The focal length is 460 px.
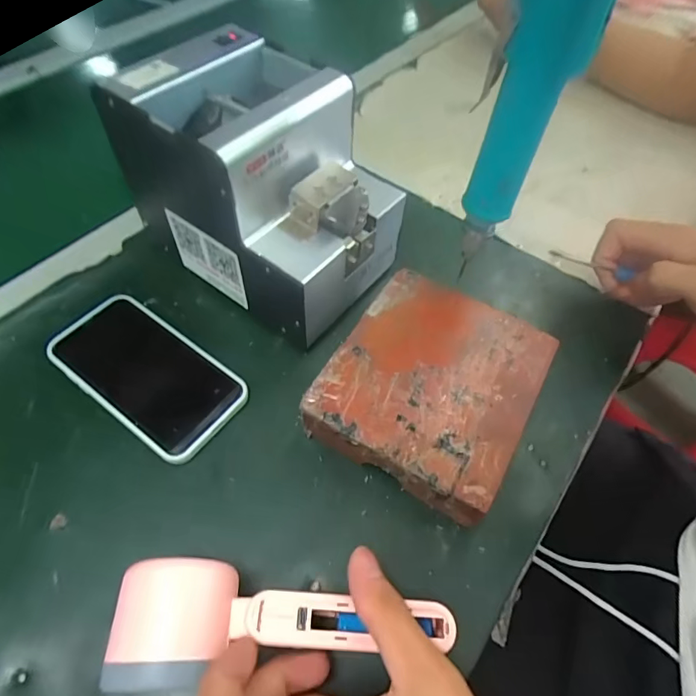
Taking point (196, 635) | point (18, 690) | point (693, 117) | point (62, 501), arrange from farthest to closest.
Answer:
point (693, 117) → point (62, 501) → point (18, 690) → point (196, 635)

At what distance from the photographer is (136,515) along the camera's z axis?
0.964 feet

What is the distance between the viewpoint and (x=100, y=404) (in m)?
0.324

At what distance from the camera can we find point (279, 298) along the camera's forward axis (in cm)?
32.7

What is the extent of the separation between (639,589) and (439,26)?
74.3 centimetres

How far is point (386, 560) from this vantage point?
28.5cm

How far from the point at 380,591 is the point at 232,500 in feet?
0.396

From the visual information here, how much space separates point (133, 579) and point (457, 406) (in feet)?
0.670

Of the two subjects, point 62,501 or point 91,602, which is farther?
point 62,501

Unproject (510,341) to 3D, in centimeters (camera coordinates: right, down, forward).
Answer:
(11.6, -0.5, 32.9)

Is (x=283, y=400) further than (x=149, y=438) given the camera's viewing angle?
Yes

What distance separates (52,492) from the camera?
29.6 centimetres

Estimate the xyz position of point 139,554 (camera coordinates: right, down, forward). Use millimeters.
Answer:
(-128, 127, 283)

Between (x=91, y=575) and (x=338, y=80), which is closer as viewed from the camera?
(x=91, y=575)

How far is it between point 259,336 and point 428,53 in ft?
1.753

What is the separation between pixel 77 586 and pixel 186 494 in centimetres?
7.6

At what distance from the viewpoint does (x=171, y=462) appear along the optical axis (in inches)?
12.04

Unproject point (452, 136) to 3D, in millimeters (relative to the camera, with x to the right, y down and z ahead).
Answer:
(167, -337, 738)

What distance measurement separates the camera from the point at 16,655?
0.249 metres

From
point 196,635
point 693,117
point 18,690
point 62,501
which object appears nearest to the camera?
point 196,635

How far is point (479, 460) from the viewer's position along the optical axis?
0.278m

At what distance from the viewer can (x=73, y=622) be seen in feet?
0.856

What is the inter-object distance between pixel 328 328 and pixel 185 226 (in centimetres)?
13.3
